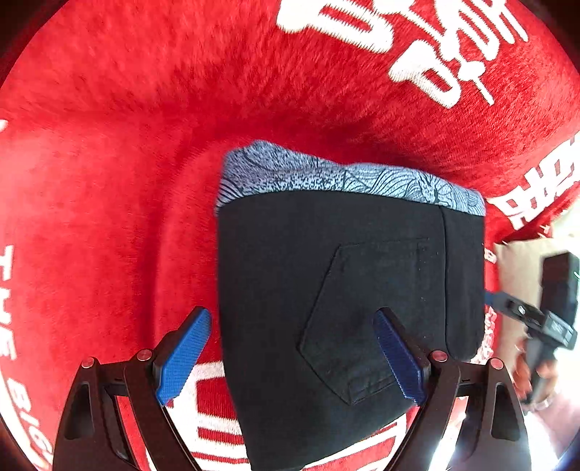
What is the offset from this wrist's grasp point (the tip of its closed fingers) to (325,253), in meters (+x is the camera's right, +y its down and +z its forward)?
(0.021, -0.030, 0.000)

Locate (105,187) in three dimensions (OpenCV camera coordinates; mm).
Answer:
(-157, -50, 136)

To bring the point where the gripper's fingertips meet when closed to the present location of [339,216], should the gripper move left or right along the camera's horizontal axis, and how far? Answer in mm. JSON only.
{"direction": "right", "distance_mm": 31}

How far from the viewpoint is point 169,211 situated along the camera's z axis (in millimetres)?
170

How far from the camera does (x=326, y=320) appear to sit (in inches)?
4.79

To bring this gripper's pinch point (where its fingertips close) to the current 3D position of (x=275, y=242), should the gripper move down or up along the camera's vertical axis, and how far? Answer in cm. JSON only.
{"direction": "up", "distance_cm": 3.7}

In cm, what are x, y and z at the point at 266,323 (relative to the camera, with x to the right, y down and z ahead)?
(-1.3, 4.2, 11.5)

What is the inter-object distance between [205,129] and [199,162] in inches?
1.23

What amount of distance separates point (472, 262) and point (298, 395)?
0.762ft

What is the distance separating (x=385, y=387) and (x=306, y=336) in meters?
0.070

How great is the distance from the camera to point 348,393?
0.360 feet

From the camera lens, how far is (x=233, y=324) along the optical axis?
0.118 m

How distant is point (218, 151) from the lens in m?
0.185

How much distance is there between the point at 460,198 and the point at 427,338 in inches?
6.41

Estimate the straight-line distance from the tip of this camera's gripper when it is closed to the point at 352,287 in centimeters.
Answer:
4.0

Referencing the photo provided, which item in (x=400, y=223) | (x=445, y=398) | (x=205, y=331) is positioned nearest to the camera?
(x=445, y=398)

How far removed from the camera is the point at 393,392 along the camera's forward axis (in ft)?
0.386

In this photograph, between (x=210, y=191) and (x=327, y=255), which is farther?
(x=210, y=191)

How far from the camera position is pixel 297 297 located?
0.397 ft

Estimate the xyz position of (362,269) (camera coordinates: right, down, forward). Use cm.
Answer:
(4.5, 1.5, 13.6)

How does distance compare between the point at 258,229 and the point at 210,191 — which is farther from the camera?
the point at 210,191

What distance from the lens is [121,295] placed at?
0.142 m

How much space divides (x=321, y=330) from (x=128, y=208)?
17.5 centimetres

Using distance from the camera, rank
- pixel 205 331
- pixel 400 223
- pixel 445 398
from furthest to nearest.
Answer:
pixel 400 223
pixel 205 331
pixel 445 398

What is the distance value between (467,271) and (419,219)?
10.1 centimetres

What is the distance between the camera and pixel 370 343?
0.124 meters

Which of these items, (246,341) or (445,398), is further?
(246,341)
